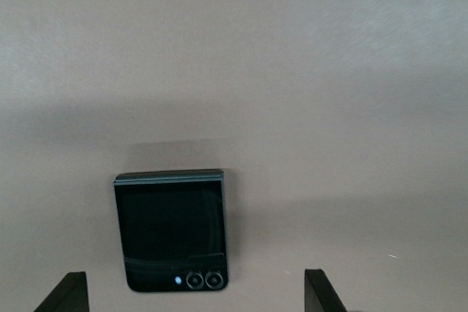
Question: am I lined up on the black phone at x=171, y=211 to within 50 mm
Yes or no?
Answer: Yes

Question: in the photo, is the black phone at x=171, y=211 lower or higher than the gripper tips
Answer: Higher

